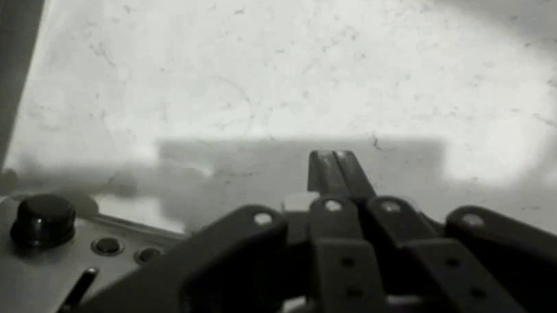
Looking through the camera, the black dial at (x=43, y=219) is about 23.7 cm away.
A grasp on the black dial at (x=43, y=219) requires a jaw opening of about 2.9 cm.
